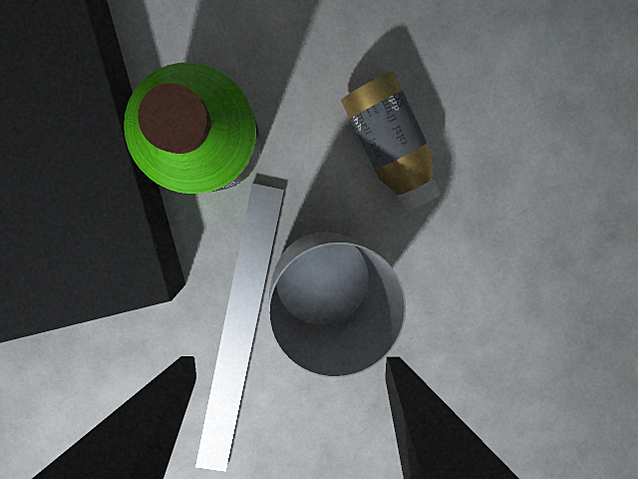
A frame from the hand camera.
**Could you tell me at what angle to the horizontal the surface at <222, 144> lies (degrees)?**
53°

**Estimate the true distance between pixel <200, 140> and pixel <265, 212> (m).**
0.144 meters

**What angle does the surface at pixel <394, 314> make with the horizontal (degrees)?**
90°

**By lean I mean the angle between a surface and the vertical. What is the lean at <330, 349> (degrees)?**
2°

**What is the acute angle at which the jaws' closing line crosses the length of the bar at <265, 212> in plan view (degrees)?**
78°

